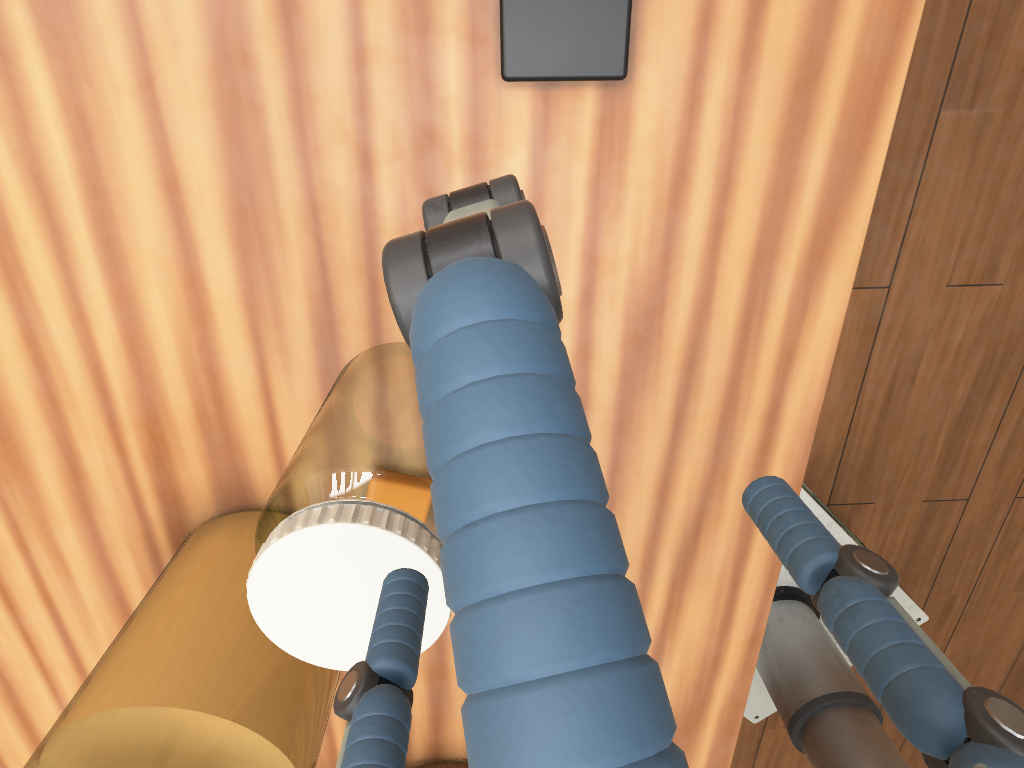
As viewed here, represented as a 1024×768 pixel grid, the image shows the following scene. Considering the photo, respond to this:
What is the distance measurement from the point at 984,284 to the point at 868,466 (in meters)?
0.499

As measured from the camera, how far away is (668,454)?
0.471 meters

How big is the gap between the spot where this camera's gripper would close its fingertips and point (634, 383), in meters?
0.280

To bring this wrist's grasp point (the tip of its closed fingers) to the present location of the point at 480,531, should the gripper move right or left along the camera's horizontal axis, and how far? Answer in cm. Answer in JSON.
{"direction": "left", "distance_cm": 1.6}

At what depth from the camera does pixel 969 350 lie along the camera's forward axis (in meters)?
1.322

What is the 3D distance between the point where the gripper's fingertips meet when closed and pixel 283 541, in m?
0.139

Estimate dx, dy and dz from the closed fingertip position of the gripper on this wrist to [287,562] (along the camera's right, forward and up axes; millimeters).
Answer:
(-113, 73, -58)

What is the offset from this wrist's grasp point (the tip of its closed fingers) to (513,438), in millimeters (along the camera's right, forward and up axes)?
(-13, -128, 17)

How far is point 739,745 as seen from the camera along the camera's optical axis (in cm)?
194.2

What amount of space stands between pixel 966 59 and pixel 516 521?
1.468 m

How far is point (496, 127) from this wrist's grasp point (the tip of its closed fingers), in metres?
0.262

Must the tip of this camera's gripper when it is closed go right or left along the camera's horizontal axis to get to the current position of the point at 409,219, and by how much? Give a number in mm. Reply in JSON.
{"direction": "left", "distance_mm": 83}

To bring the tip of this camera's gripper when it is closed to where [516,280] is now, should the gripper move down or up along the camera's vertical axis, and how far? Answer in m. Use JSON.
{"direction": "up", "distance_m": 0.032}

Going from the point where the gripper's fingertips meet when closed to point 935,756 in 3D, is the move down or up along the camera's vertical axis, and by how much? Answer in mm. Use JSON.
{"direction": "down", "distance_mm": 54}

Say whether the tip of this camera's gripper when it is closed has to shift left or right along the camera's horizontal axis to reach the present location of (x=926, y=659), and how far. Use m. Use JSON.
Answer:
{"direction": "right", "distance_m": 0.075}

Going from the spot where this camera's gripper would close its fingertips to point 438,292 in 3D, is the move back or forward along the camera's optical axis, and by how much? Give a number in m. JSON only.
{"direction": "back", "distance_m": 0.119}

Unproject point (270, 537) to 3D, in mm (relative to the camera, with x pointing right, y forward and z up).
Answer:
(-109, 253, -69)

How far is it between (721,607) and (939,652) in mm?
466

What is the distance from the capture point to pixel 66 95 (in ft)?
1.114

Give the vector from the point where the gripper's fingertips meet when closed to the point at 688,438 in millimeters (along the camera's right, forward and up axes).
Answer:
(133, 291, -24)
